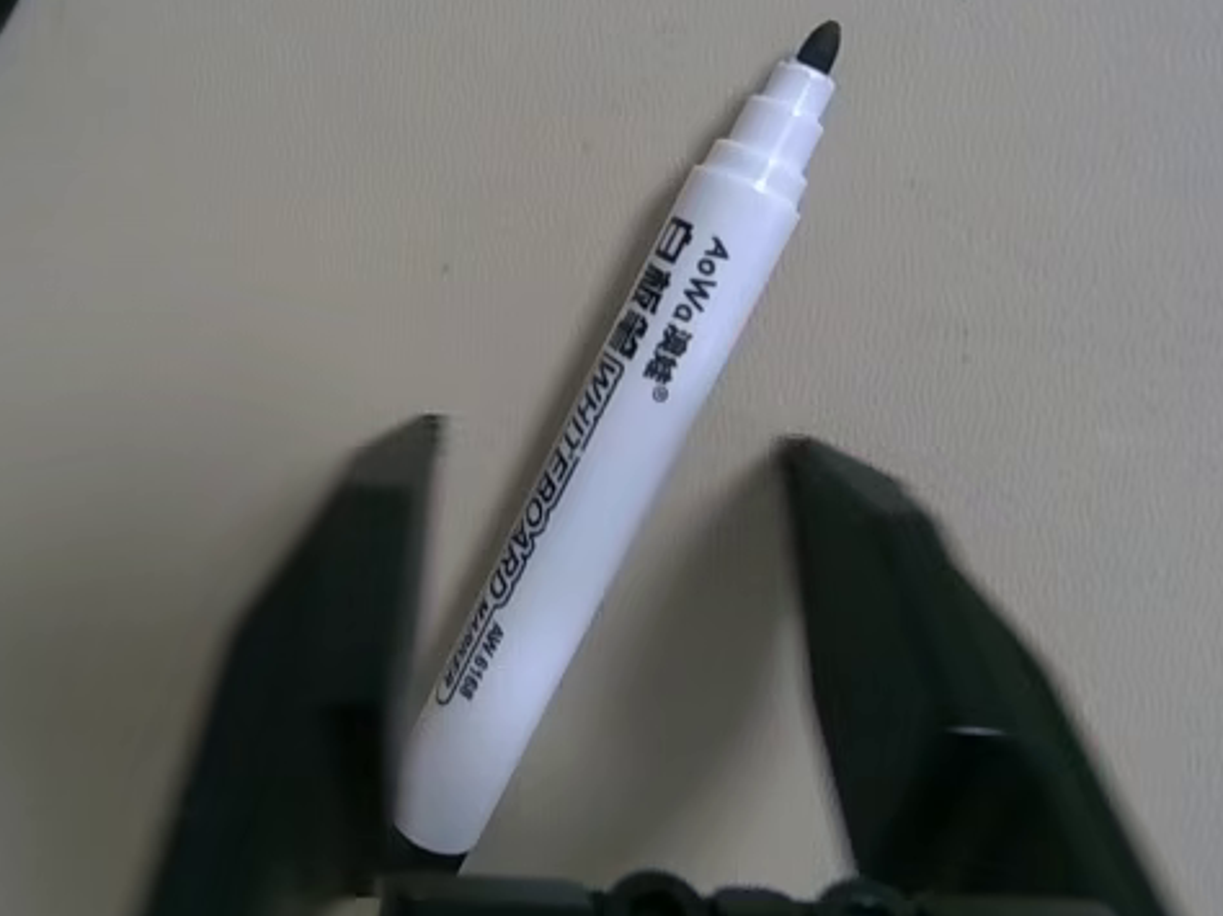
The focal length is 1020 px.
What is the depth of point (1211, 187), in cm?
12.0
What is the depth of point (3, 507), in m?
0.160
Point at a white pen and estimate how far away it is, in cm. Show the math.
Pixel: (617, 452)
Endpoints: (418, 845), (829, 24)
Size in the image = sqrt((829 - 418)**2 + (845 - 24)**2) = 918 px
True size ~ 11.9 cm
Distance from the camera = focal length * true size / size in the image = 1020 * 11.9 / 918 = 13.2 cm
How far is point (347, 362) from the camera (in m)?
0.145
